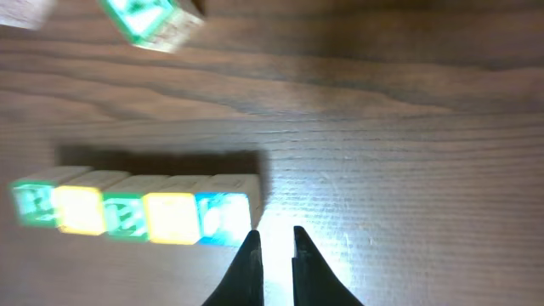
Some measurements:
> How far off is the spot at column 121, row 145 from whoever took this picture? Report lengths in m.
0.184
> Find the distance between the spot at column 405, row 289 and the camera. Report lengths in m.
0.170
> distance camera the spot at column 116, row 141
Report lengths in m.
0.184
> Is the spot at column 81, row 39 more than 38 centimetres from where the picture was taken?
No.
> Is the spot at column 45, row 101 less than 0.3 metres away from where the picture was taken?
Yes.
